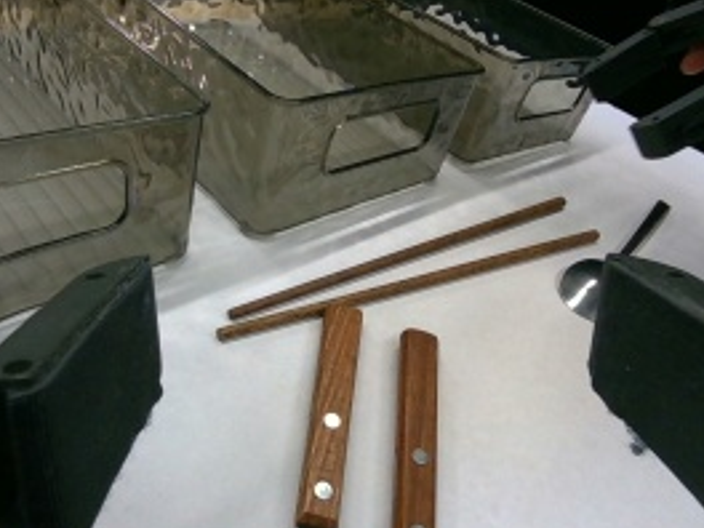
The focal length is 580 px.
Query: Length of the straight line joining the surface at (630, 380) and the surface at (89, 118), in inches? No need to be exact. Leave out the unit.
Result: 12
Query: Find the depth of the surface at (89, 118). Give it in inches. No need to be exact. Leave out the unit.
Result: 12
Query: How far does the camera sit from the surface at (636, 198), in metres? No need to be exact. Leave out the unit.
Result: 0.43
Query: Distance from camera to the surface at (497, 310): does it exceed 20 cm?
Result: Yes.
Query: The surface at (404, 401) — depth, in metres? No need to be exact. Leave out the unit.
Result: 0.22
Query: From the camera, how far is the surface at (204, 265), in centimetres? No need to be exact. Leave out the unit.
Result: 26
